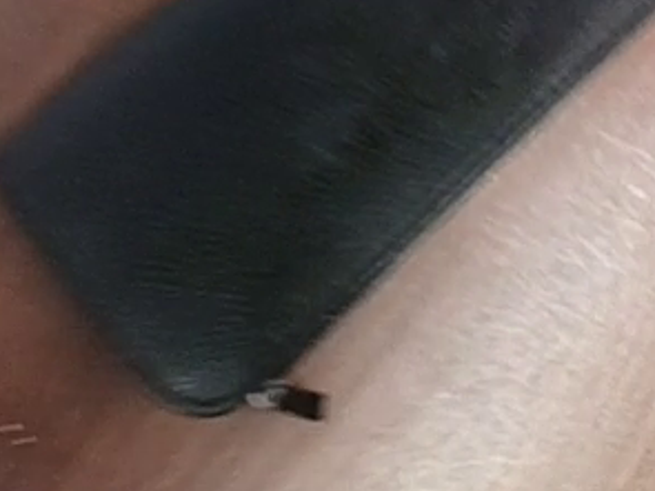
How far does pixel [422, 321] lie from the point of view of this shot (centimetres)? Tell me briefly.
Roughly 23.1 cm.
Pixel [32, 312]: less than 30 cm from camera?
yes
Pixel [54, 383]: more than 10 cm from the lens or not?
yes
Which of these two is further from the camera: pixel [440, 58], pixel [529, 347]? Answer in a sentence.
The farther one is pixel [529, 347].
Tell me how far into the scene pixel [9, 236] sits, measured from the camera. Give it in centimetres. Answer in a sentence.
The depth is 22.0 cm.
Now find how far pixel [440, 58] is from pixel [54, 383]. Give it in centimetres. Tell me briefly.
~15.0 cm
